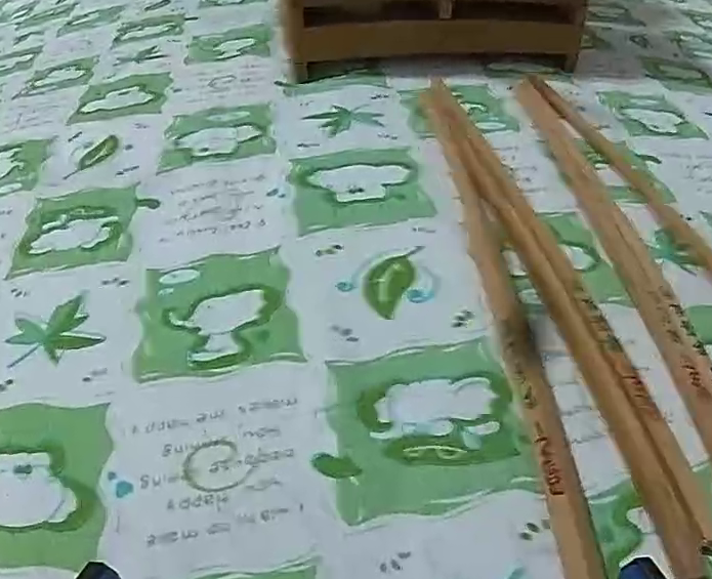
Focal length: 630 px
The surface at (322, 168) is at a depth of two hundred eleven millimetres.
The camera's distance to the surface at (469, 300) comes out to one hundred sixty-six millimetres.
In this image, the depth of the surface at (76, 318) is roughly one hundred sixty-two millimetres.
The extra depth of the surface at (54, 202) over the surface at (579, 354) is fifty-two millimetres.
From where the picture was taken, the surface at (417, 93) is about two hundred fifty-six millimetres away.
